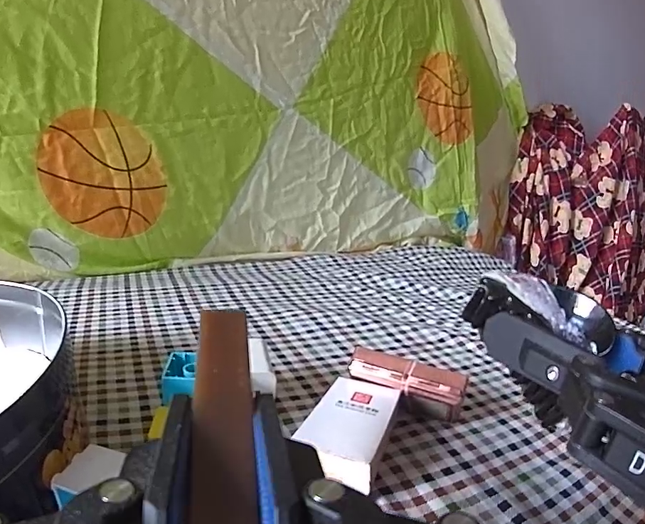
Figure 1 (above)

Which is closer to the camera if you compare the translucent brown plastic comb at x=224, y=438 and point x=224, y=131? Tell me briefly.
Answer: The translucent brown plastic comb at x=224, y=438, by the look of it.
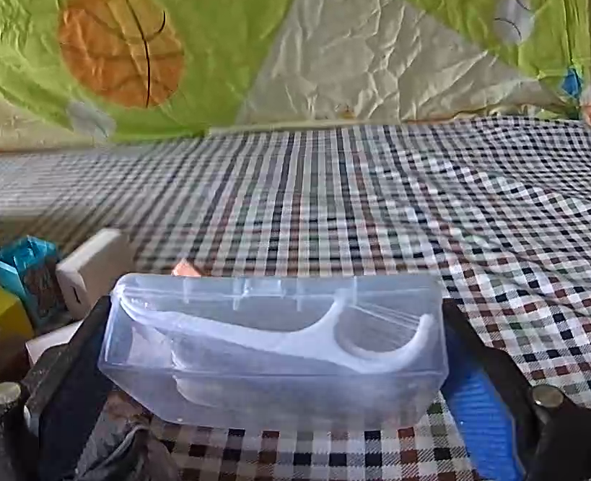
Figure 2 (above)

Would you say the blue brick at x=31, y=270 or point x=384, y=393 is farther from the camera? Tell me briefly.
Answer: I think the blue brick at x=31, y=270.
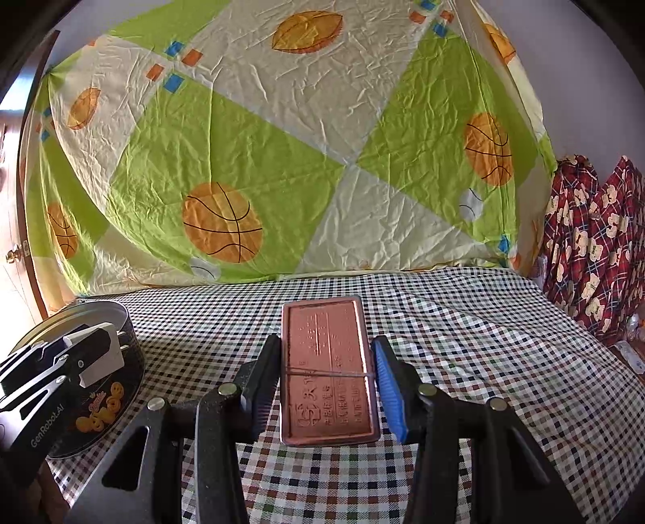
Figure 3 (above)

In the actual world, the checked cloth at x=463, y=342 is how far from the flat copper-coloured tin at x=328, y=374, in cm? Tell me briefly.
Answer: About 23.3cm.
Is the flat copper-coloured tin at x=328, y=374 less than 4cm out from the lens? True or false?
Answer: false
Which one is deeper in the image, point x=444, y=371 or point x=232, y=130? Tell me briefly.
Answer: That's point x=232, y=130.
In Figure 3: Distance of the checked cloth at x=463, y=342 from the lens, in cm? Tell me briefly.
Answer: Close to 26.3cm.
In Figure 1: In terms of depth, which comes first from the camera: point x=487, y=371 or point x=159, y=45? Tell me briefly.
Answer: Looks like point x=487, y=371.
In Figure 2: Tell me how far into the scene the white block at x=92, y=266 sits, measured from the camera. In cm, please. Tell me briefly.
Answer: Depth: 22.8cm.
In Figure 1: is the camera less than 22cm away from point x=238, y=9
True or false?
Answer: false
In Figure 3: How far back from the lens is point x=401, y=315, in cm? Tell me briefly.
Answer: Approximately 33.8cm.
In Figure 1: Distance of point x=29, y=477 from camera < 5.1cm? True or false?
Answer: false
